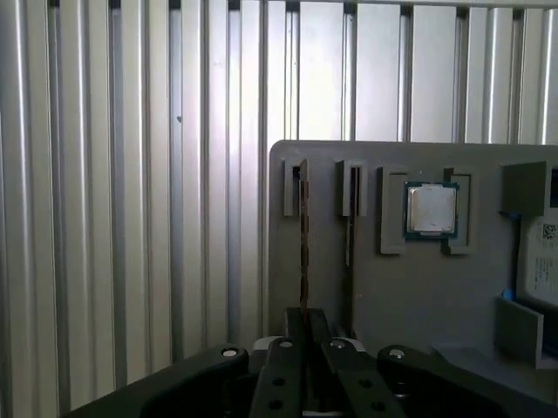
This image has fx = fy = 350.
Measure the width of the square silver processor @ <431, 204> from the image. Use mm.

32 mm

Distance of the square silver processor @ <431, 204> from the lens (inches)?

8.8 in

